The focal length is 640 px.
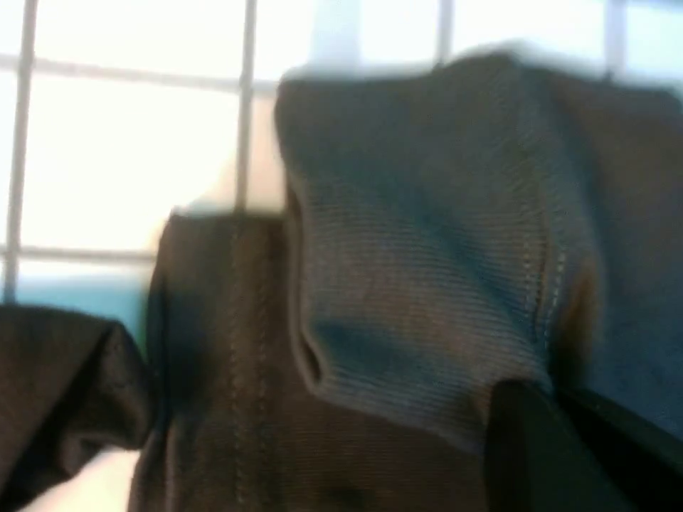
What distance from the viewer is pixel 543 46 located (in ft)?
0.50

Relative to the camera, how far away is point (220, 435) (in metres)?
0.12

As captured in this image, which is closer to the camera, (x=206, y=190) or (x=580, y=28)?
(x=206, y=190)

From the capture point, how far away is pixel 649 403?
0.13 m

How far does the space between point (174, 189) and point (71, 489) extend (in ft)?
0.20

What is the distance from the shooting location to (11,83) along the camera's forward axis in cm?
12.3

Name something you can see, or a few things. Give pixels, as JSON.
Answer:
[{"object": "ribbed cuff", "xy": [422, 284]}]

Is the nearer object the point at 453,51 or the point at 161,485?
the point at 161,485

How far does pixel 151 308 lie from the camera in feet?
0.41

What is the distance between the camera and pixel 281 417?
12.4cm

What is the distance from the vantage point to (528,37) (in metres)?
0.15

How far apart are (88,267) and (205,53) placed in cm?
5.0

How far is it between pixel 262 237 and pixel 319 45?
44mm

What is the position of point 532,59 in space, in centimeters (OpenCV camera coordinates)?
(4.4, -4.5, 15.1)

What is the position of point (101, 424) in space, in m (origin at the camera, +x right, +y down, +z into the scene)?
(-0.044, 0.031, 0.116)

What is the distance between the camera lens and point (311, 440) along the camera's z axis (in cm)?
12.4

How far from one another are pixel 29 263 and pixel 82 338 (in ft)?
0.07
